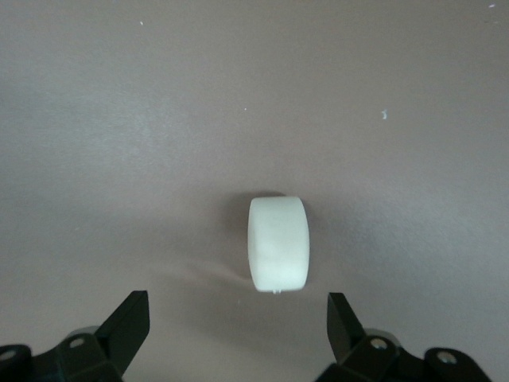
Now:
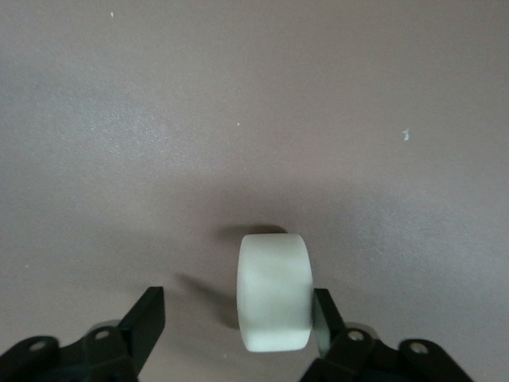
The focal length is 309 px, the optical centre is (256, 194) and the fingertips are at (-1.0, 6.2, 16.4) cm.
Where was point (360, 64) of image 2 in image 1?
[345, 57]
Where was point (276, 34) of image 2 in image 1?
[274, 34]
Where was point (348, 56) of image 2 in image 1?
[335, 50]
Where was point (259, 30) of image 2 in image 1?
[260, 31]
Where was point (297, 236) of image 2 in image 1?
[297, 199]
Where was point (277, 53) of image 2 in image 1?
[276, 50]
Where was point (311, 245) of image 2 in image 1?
[308, 208]
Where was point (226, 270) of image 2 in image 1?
[236, 231]
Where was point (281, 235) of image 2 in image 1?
[283, 198]
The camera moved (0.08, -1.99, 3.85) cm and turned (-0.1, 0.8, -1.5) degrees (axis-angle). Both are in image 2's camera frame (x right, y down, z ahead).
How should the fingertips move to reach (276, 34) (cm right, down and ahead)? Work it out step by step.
In image 1: (274, 34)
Lens distortion: small
Corrected for the turn = (274, 34) rotated by (0.1, -0.8, 1.5) degrees = (274, 34)
Shift in x = 274 - 276 = -2 px, too small to triangulate
Estimated depth: about 17.2 cm
Right of the camera = (x - centre x) * depth / focal length = (276 - 256) * 17.2 / 309 = 1.1 cm
Down from the camera = (y - centre y) * depth / focal length = (34 - 194) * 17.2 / 309 = -8.9 cm
Offset = (right, down, depth) - fingertips = (1.1, -8.9, 17.2) - (-1.0, 6.2, 16.4) = (2.1, -15.1, 0.8) cm
Between the fingers? no
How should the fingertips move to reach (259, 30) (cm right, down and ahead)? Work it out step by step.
In image 1: (260, 31)
Lens distortion: small
Corrected for the turn = (260, 31) rotated by (0.1, -0.8, 1.5) degrees = (260, 30)
Shift in x = 260 - 259 = 1 px, too small to triangulate
Estimated depth: about 17.1 cm
Right of the camera = (x - centre x) * depth / focal length = (259 - 256) * 17.1 / 309 = 0.2 cm
Down from the camera = (y - centre y) * depth / focal length = (30 - 194) * 17.1 / 309 = -9.1 cm
Offset = (right, down, depth) - fingertips = (0.2, -9.1, 17.1) - (-1.0, 6.2, 16.4) = (1.2, -15.3, 0.7) cm
Between the fingers? no
